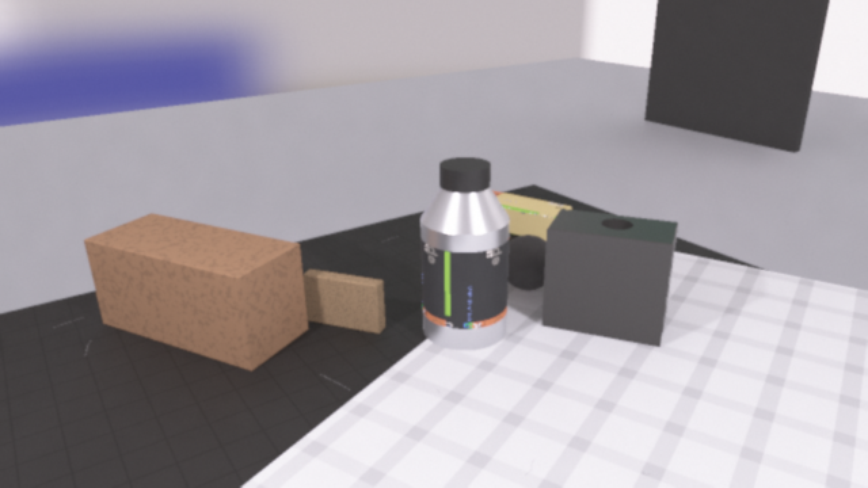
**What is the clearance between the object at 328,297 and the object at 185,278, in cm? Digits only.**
0.9

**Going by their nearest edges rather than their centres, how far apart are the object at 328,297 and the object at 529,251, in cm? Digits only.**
9.2

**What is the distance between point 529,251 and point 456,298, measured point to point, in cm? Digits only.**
8.7

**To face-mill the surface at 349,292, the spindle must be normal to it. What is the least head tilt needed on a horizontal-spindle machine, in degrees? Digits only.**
0

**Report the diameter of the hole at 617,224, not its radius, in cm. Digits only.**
1.9

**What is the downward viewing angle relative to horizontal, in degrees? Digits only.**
23

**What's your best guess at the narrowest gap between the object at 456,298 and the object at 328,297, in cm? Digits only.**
2.5

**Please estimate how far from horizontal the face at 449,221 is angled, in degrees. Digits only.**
57

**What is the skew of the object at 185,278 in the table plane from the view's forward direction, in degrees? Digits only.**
62

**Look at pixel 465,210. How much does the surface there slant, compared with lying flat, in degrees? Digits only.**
57

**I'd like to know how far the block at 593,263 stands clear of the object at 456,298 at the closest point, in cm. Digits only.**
2.3

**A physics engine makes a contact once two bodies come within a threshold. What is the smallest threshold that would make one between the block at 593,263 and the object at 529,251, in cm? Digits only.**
0.6

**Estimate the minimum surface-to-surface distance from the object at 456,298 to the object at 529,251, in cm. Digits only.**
2.8

